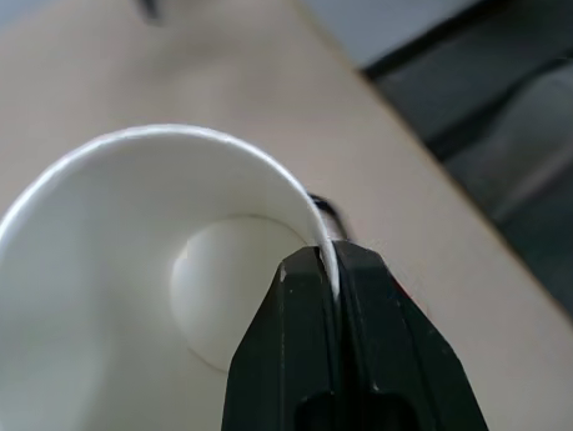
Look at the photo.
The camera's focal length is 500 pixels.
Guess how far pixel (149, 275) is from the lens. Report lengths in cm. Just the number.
13.6

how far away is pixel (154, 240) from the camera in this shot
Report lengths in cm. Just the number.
13.2

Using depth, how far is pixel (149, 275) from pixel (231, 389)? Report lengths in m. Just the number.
0.078

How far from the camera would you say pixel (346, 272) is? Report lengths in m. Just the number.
0.079

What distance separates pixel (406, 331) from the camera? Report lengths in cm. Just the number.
6.9

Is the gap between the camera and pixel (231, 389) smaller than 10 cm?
Yes.

